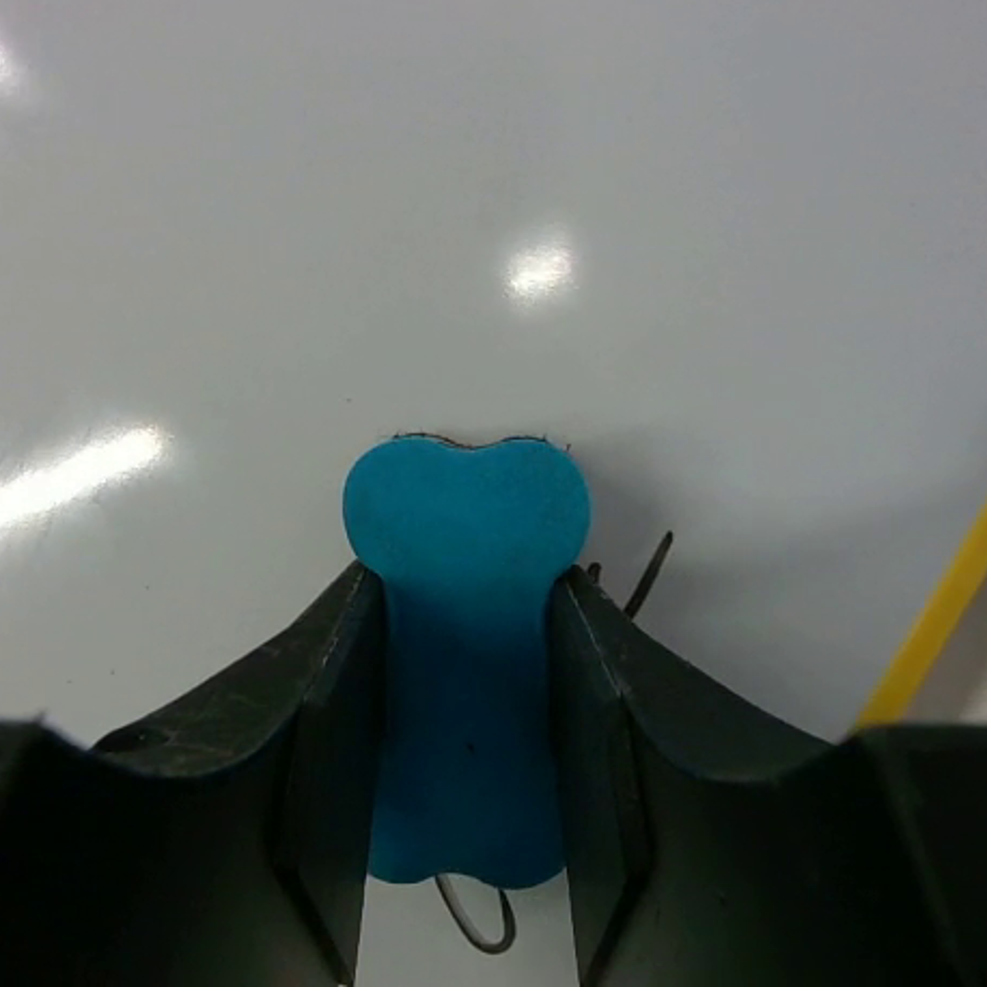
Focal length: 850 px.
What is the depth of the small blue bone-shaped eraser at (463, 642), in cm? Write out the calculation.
Actual size ≈ 6.7 cm
Edges: (459, 872), (468, 446)
Apparent size = √((468 - 459)² + (872 - 446)²) = 426 px
Distance from the camera = focal length × actual size / apparent size = 850 × 6.7 / 426 = 13.4 cm
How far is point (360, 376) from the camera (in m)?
0.16
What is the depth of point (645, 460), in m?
0.15
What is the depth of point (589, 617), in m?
0.11
